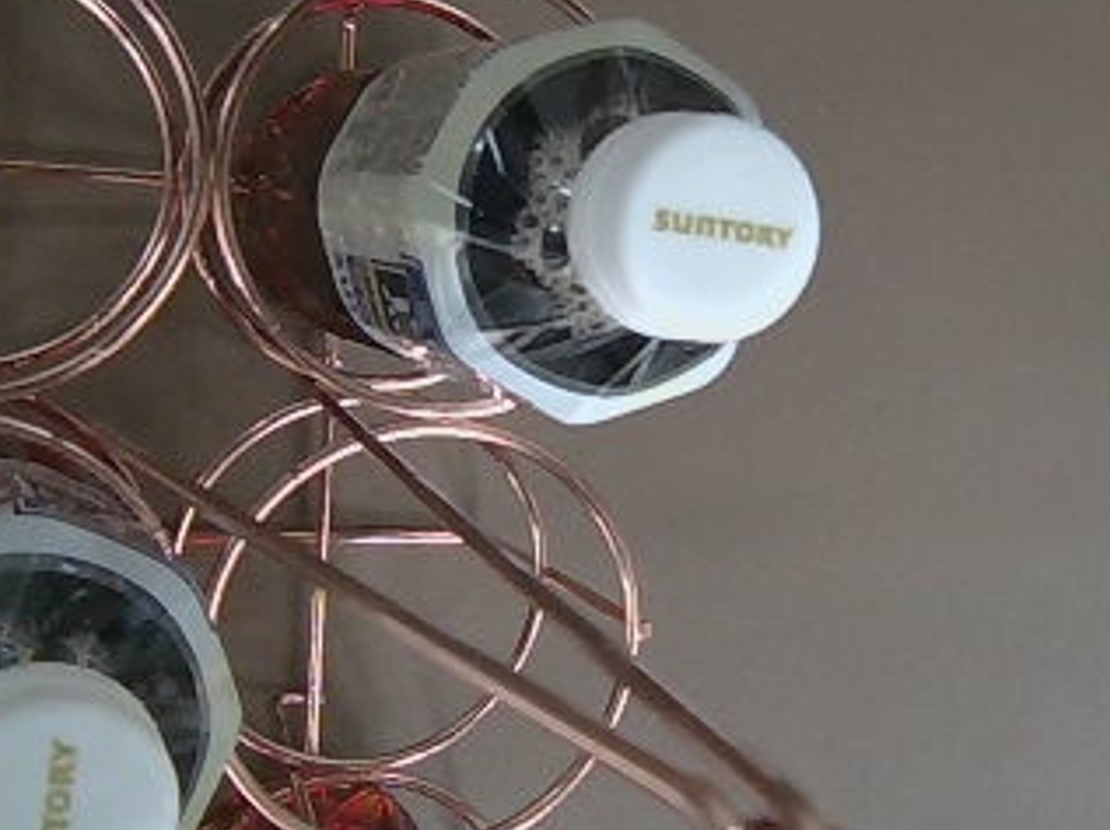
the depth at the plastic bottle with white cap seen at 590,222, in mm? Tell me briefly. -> 217 millimeters from the camera.
